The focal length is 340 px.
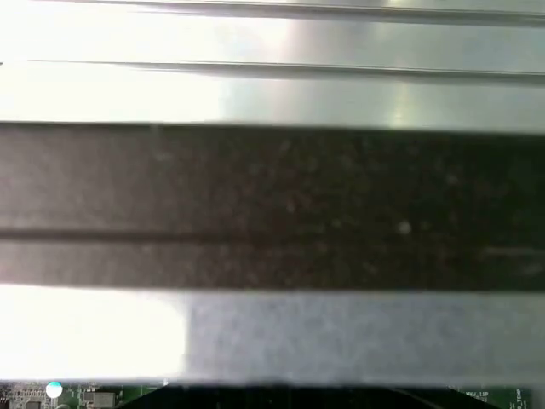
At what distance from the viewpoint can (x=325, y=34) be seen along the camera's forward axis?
0.693ft

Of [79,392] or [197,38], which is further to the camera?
[197,38]

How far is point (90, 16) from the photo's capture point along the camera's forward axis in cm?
20.9

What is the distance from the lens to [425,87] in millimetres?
222

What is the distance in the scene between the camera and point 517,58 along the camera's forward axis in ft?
0.696

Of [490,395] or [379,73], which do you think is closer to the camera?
[490,395]

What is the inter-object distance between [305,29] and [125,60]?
117 millimetres

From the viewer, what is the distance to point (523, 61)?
21.2cm

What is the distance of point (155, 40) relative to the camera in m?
0.211

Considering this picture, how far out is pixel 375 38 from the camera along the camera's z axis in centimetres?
21.1

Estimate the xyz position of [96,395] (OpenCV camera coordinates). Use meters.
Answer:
(-0.084, 0.089, 0.158)

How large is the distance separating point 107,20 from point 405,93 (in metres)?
0.198

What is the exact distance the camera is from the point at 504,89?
21.9 cm

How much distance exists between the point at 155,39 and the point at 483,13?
208 mm

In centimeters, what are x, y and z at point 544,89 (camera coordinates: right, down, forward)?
(17.4, -7.6, 21.3)

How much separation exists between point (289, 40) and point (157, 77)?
89 mm

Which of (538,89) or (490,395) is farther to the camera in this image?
(538,89)

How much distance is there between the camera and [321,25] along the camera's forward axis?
0.211 metres

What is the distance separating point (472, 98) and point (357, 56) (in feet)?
0.275

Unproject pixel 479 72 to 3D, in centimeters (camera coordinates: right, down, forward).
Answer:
(13.3, -8.8, 21.4)
